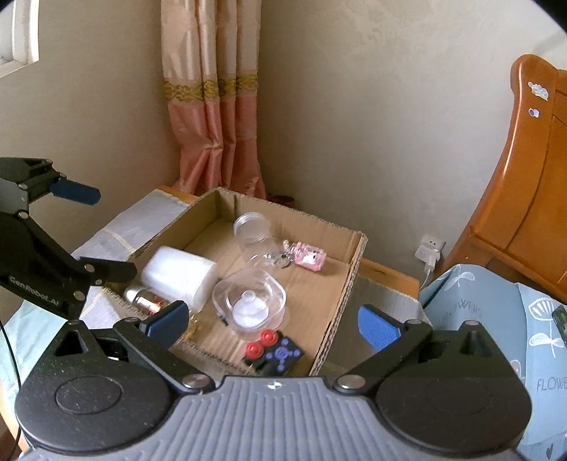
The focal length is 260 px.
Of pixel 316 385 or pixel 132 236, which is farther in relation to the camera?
pixel 132 236

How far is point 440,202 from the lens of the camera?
0.724 metres

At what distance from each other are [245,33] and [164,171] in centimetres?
48.4

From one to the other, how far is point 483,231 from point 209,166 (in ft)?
2.466

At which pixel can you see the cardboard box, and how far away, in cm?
(340,309), 26.7 cm

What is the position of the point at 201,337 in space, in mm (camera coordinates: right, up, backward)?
(-88, -112, -293)

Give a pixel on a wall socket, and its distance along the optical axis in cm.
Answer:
(432,245), 81.5 cm

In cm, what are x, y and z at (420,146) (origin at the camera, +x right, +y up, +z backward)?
(43.6, 29.0, -66.6)

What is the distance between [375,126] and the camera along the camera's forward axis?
70.8 centimetres

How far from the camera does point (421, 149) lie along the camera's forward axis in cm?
66.9

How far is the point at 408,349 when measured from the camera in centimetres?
6.9

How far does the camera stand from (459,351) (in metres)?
0.061

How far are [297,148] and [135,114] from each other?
1.811ft

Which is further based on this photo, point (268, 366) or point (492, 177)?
point (492, 177)

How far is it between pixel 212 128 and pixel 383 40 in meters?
0.549

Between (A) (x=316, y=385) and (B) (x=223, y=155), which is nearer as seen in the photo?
(A) (x=316, y=385)

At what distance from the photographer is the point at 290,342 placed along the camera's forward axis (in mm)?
266

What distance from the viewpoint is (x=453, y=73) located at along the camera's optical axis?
0.480 metres

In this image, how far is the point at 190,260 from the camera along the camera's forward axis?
1.042 feet
